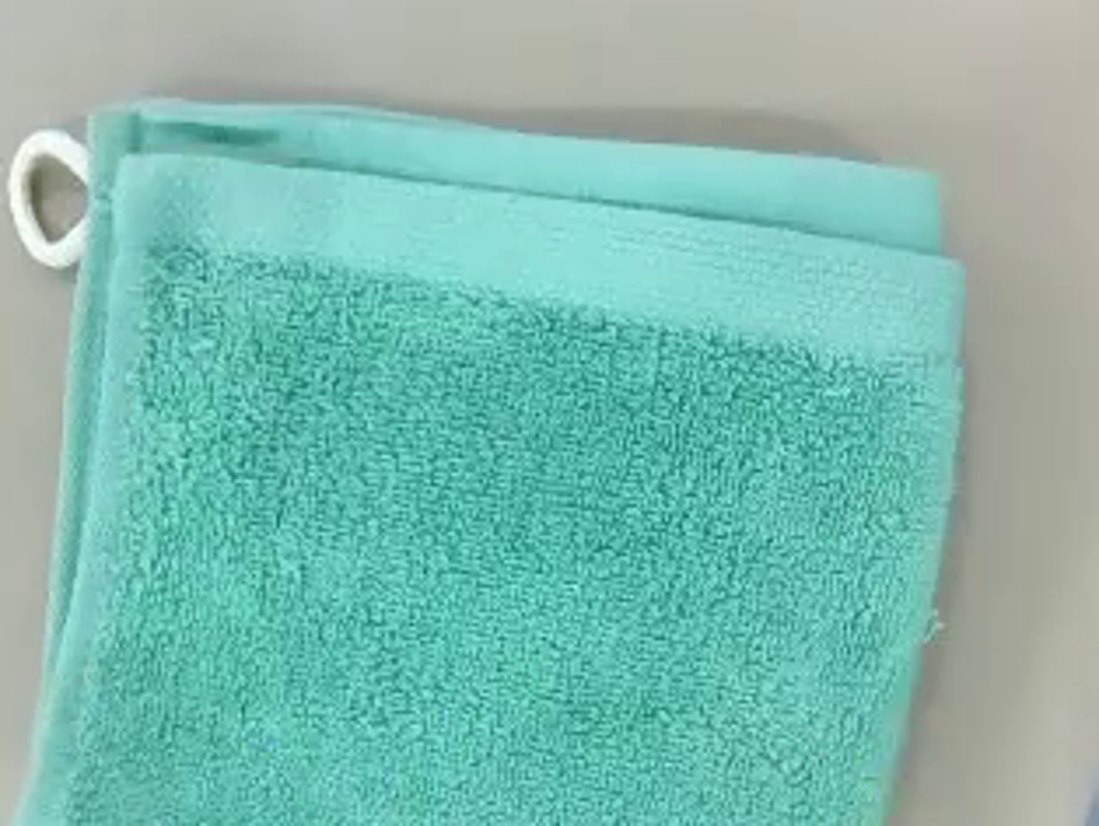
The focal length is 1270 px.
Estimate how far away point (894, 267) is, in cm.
21.2
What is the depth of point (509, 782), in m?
0.235
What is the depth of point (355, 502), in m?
0.236
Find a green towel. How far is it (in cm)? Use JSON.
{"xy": [505, 488], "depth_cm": 23.1}
